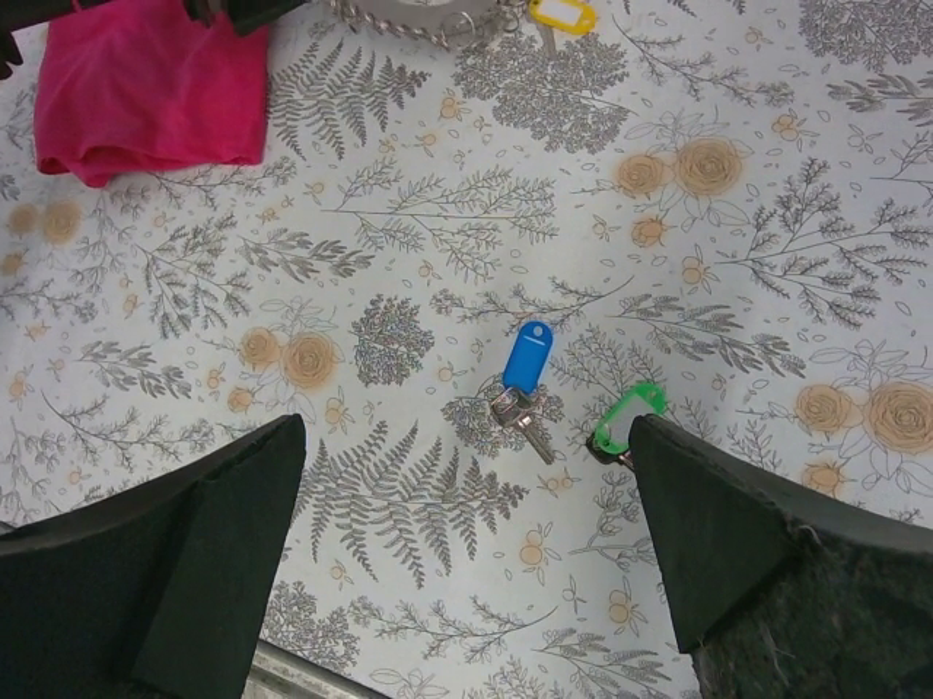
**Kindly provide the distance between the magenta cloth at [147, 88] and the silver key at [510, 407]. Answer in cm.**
36.6 cm

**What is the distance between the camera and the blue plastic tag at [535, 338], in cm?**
34.8 cm

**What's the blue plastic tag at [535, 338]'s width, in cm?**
2.2 cm

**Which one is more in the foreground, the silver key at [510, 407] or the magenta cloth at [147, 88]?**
the silver key

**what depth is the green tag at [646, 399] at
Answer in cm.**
33.7 cm

